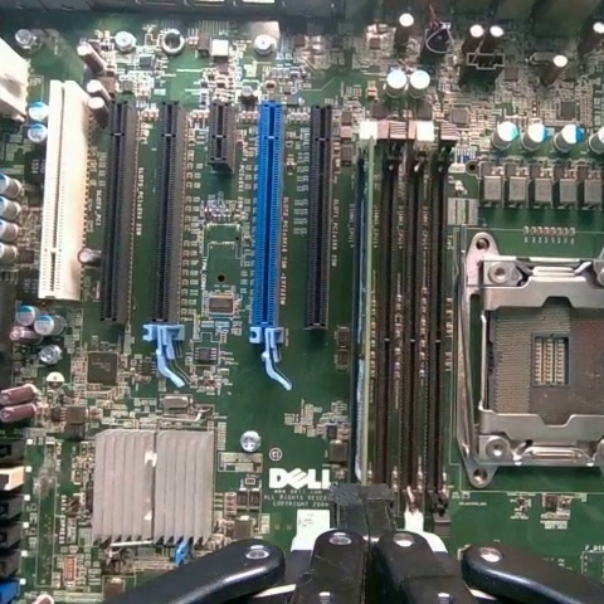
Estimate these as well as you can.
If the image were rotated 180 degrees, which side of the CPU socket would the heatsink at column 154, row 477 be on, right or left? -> right
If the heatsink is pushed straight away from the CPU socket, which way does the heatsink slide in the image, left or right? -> left
